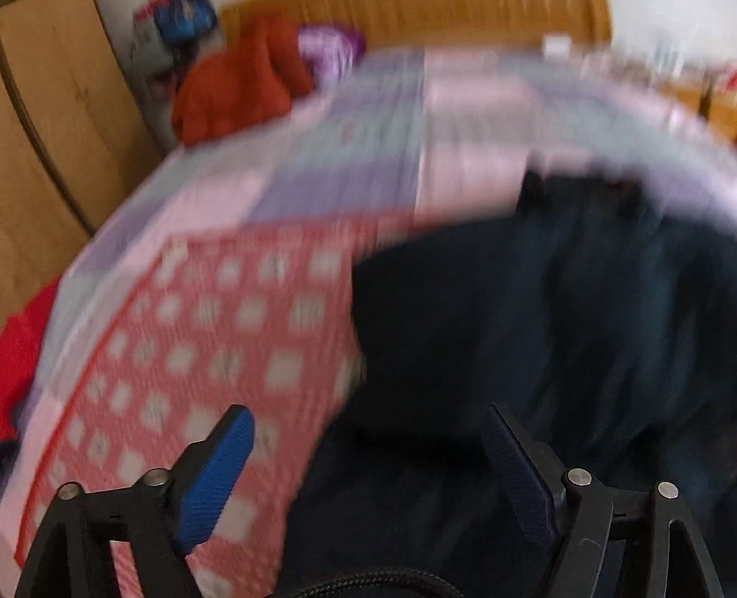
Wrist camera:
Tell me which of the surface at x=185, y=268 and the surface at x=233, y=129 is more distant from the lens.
The surface at x=233, y=129
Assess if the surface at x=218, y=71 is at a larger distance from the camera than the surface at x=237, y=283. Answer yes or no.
Yes
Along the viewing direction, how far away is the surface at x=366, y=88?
726 mm
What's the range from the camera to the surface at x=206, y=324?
345 mm
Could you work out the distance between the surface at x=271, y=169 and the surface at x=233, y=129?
373 mm
